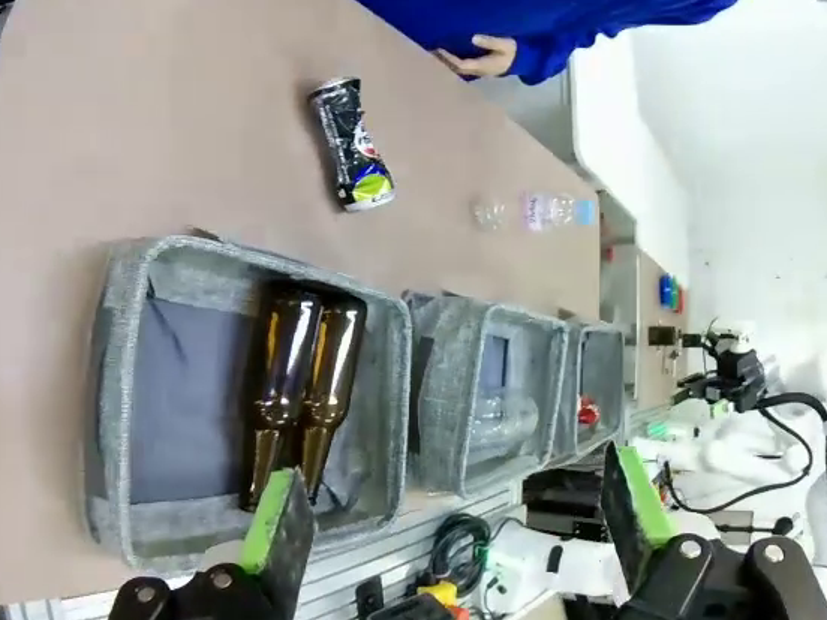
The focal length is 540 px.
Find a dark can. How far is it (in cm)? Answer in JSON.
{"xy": [351, 144], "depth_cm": 50.0}
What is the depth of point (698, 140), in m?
2.809
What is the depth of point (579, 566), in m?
0.952
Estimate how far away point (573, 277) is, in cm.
107.7
